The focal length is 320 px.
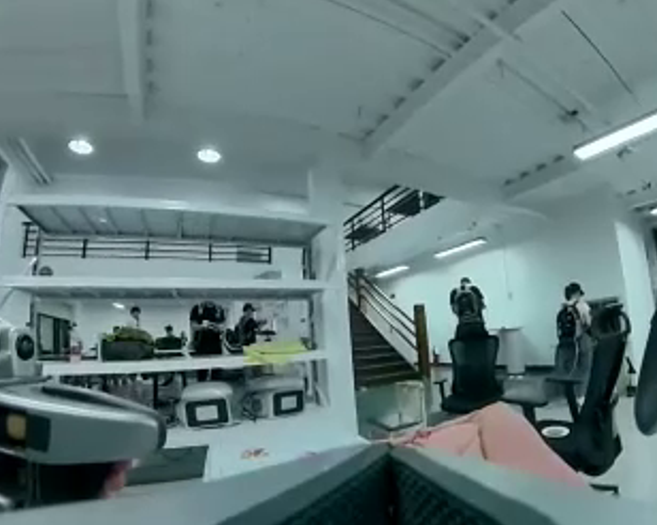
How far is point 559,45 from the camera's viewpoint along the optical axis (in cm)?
165.4

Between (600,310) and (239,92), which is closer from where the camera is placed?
(600,310)

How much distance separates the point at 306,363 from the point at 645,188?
17.165 ft

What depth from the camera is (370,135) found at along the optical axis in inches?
113.52

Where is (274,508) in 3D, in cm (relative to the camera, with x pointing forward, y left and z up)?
(6.5, 1.5, -5.7)

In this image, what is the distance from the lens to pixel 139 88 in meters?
1.97

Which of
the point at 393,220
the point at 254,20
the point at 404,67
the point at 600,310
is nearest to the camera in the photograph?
the point at 600,310

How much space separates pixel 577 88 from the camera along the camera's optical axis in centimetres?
198.7

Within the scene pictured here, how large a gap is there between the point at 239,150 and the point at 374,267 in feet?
12.69

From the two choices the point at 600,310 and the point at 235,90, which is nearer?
the point at 600,310

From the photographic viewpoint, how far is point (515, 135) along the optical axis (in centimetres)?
272.8

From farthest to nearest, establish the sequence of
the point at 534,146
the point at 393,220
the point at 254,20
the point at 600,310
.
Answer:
the point at 393,220 → the point at 534,146 → the point at 254,20 → the point at 600,310

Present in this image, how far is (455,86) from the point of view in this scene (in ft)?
6.42

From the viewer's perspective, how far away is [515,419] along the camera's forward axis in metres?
0.71

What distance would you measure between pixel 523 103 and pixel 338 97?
155.2cm

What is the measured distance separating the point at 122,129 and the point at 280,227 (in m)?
1.58

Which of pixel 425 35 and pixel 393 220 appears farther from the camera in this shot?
pixel 393 220

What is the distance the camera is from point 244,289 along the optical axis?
73.55 inches

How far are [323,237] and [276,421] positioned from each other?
132.1 cm

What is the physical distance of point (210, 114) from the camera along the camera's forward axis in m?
2.54

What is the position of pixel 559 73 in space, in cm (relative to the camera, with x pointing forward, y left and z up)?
(188.3, -166.3, 149.6)

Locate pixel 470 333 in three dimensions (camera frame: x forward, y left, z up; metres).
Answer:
(2.931, -1.389, -0.706)

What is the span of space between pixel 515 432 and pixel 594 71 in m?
2.69
